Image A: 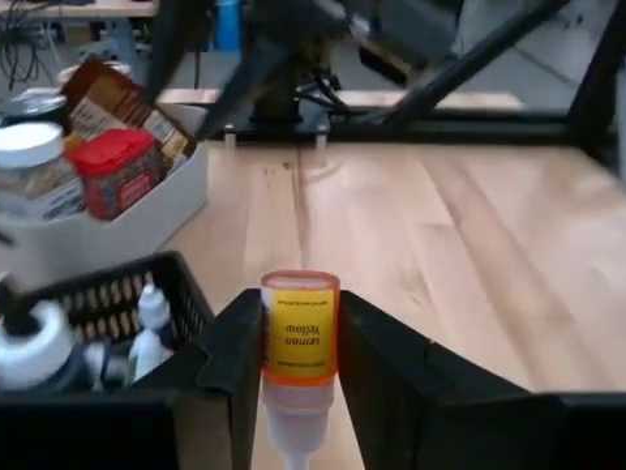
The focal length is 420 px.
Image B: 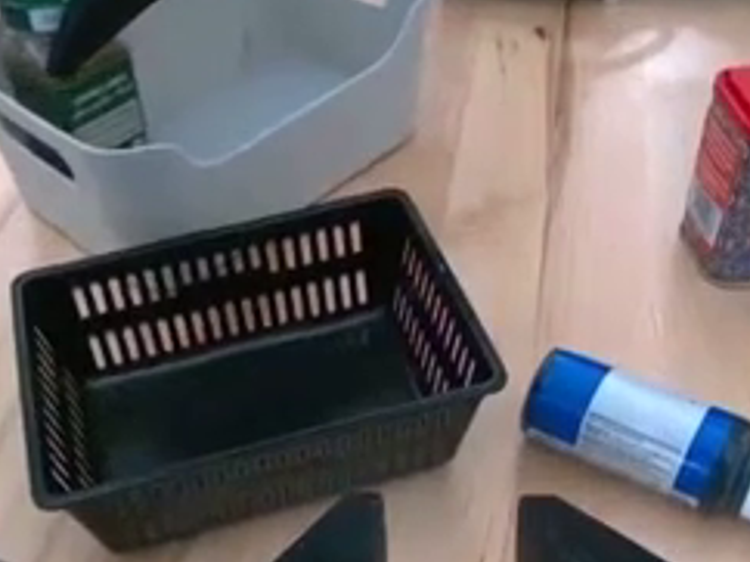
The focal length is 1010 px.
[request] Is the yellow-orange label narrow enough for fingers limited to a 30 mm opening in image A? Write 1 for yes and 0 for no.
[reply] 1
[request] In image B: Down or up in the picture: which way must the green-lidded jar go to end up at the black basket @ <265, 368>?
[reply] down
